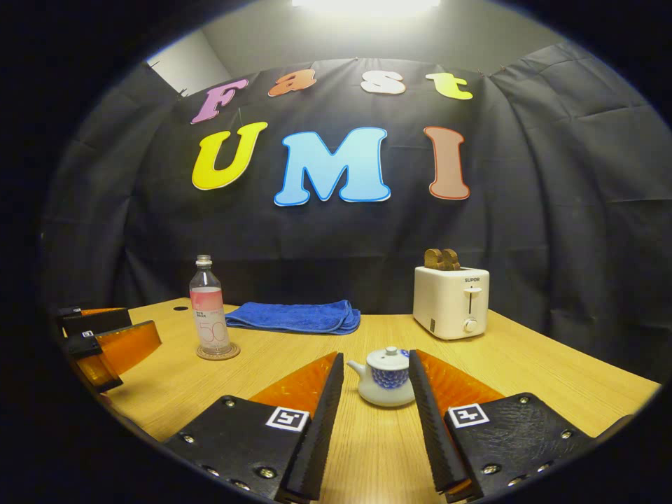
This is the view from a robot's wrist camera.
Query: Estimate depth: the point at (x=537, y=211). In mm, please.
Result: 492 millimeters
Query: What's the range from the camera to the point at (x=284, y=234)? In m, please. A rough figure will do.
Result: 0.65 meters
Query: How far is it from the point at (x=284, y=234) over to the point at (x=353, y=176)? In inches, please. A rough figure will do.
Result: 11 inches
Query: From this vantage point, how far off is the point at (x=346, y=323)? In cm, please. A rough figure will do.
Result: 51 centimeters
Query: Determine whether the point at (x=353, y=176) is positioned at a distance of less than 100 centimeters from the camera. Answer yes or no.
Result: yes
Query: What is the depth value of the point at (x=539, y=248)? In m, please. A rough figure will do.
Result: 0.48 meters
